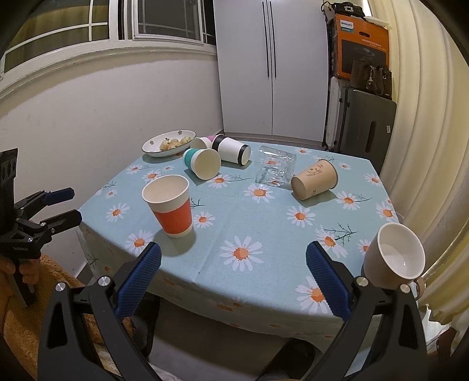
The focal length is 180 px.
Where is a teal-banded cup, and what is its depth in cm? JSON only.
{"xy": [204, 163], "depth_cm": 41.3}
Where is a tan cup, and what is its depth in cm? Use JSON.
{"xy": [319, 178], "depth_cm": 32.3}
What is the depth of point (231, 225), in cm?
31.5
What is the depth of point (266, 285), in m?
0.220
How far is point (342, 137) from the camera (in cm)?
103.9
